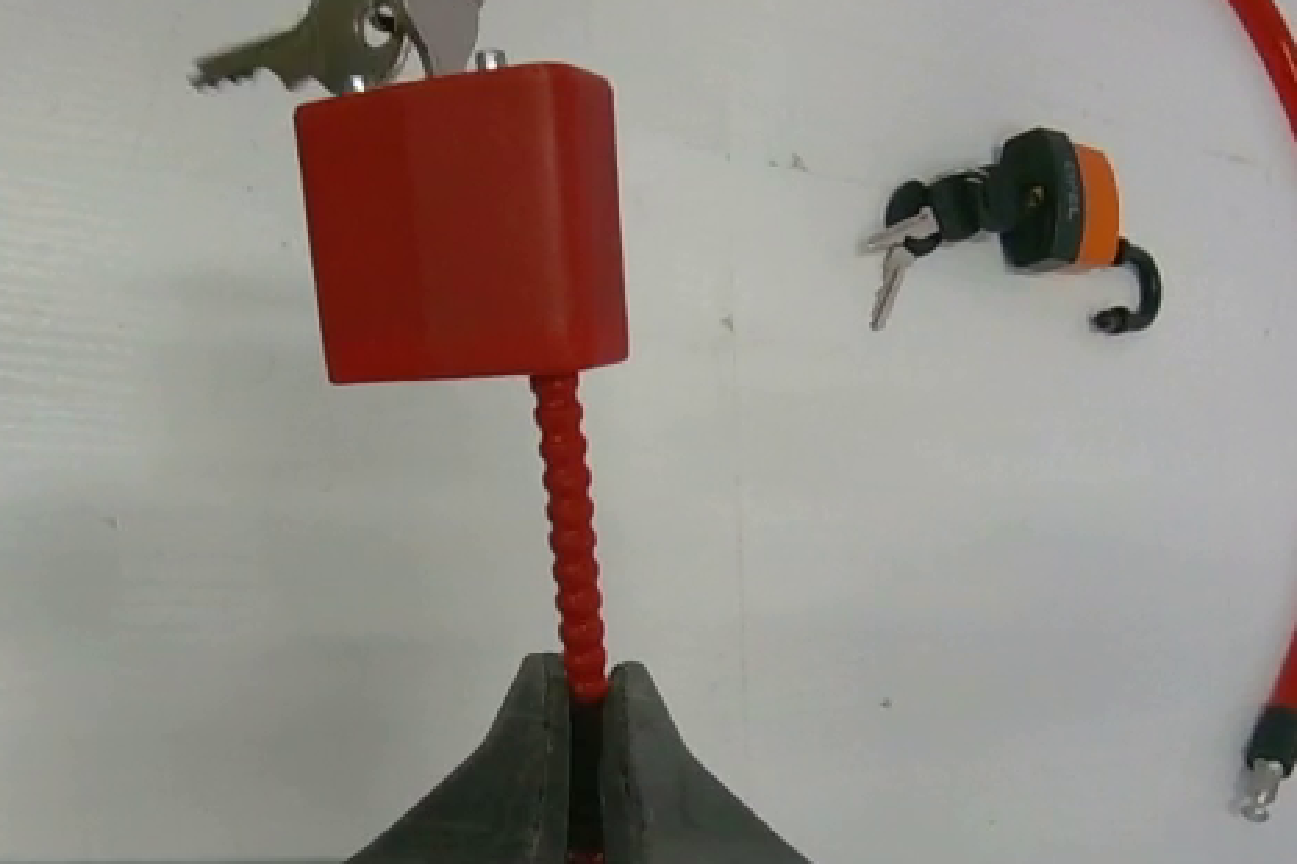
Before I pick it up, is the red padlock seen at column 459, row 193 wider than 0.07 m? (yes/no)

No

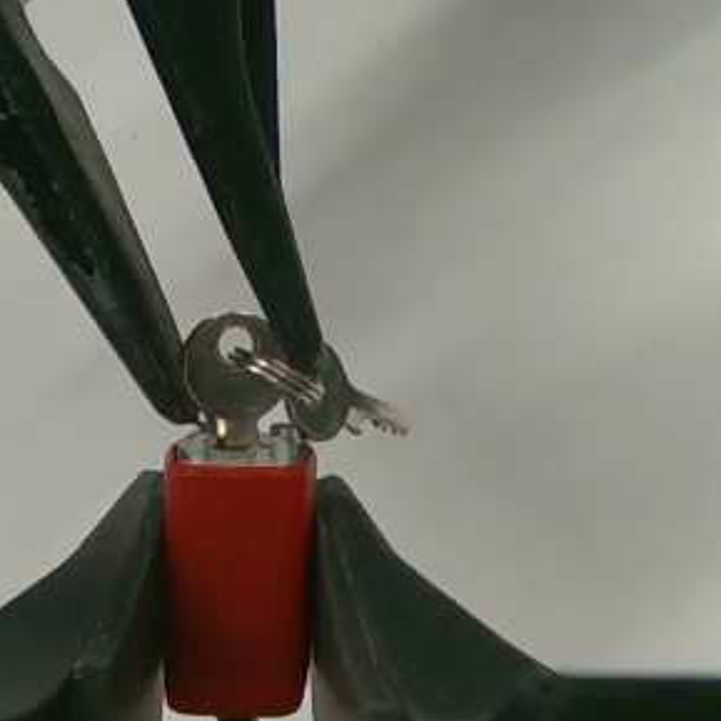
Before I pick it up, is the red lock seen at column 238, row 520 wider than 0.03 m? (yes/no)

No

